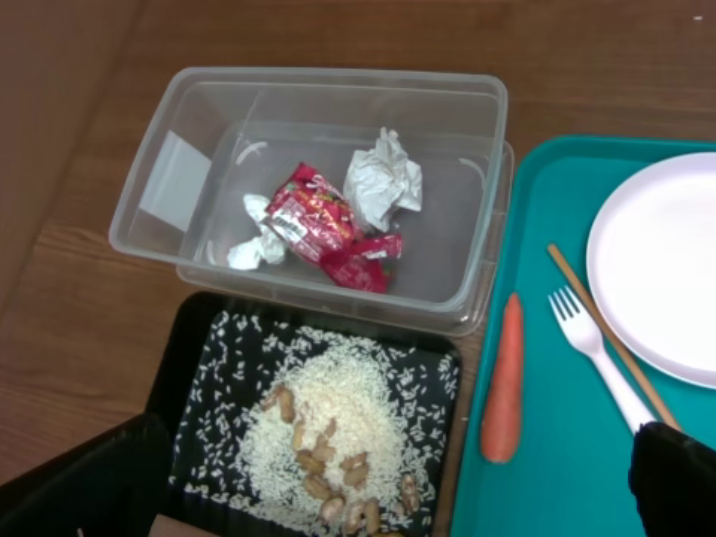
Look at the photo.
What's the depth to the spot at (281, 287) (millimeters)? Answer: 394 millimeters
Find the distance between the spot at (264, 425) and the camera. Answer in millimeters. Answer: 437 millimeters
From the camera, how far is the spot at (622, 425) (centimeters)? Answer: 34.2 centimeters
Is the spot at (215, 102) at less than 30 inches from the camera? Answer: yep
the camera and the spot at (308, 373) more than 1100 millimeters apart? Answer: nope
